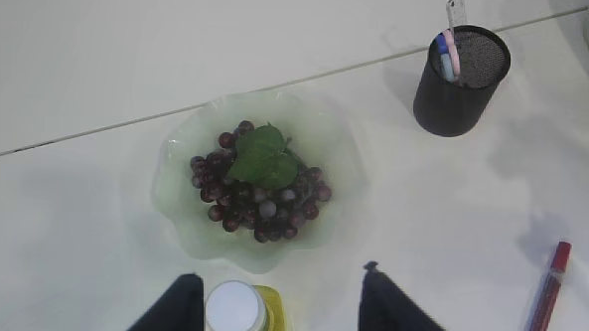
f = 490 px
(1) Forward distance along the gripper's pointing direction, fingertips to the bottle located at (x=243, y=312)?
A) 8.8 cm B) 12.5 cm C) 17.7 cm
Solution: C) 17.7 cm
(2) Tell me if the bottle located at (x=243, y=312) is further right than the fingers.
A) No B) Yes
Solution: A) No
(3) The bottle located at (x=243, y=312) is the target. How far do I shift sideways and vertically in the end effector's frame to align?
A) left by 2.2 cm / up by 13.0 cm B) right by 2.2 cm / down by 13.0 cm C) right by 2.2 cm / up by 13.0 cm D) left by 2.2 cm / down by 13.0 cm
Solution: D) left by 2.2 cm / down by 13.0 cm
